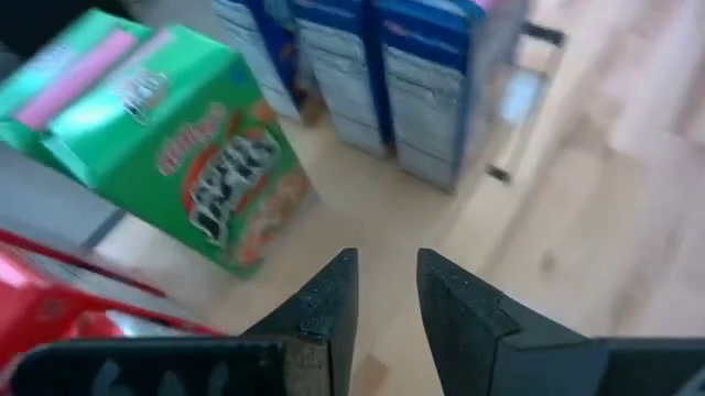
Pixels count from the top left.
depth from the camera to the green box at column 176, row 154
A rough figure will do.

138 mm

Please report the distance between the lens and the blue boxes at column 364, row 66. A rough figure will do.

171 mm

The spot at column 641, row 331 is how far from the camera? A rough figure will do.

297 mm

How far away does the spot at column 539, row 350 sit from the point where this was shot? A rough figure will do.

48 mm

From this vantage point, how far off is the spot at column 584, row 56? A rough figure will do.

439 mm

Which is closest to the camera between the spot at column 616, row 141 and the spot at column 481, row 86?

The spot at column 481, row 86

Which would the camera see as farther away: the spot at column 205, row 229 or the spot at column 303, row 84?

The spot at column 303, row 84

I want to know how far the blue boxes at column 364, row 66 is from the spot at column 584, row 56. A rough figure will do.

404 mm

